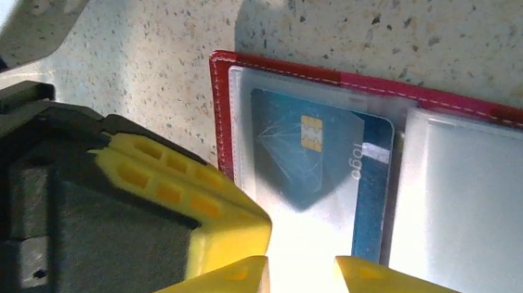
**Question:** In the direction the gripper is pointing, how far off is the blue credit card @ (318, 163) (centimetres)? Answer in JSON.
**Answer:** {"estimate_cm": 3.9}

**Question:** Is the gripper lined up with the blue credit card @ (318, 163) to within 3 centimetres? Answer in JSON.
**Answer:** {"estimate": true}

